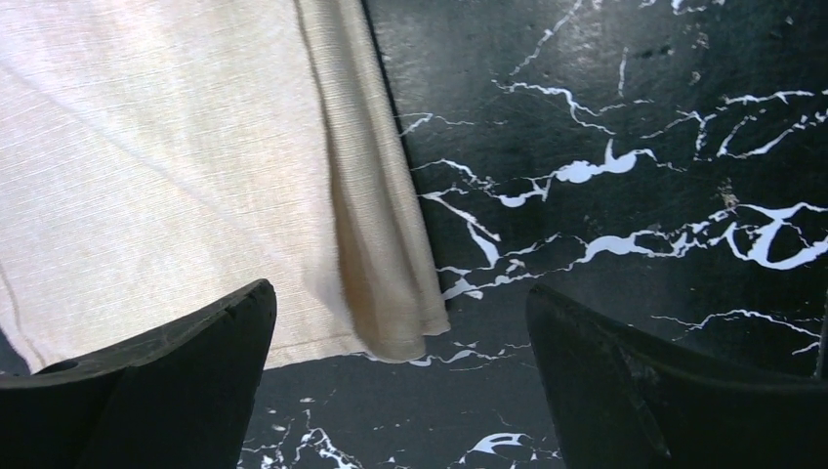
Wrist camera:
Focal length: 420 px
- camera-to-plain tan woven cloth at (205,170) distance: 180 millimetres
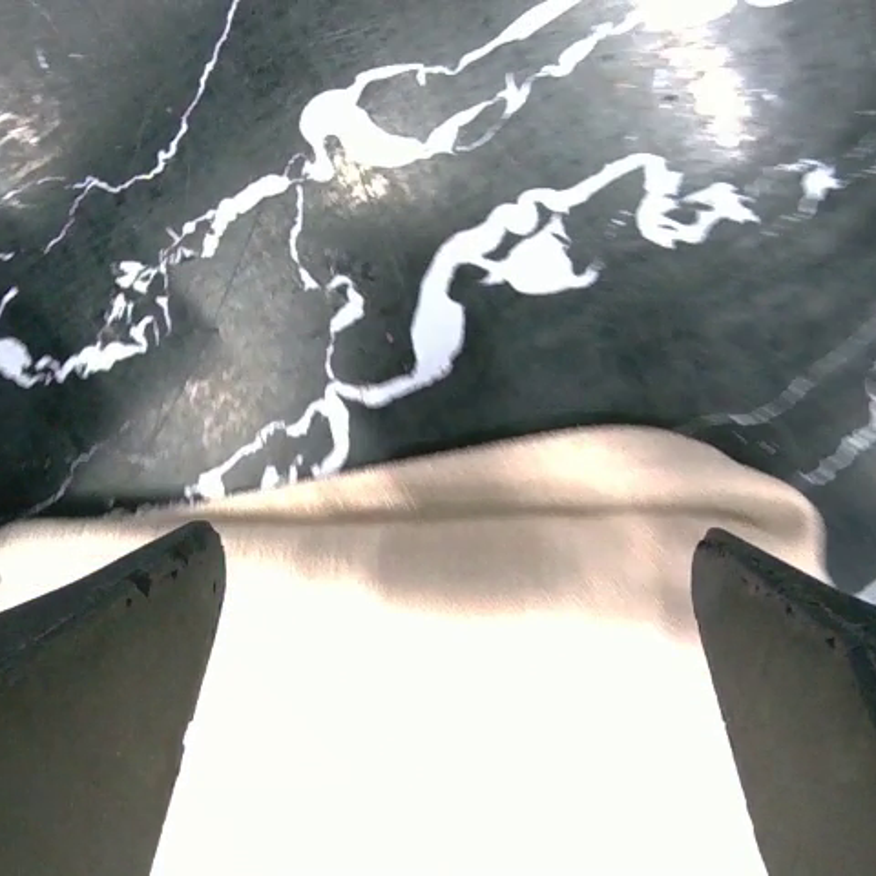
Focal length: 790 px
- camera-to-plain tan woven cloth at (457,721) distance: 215 millimetres
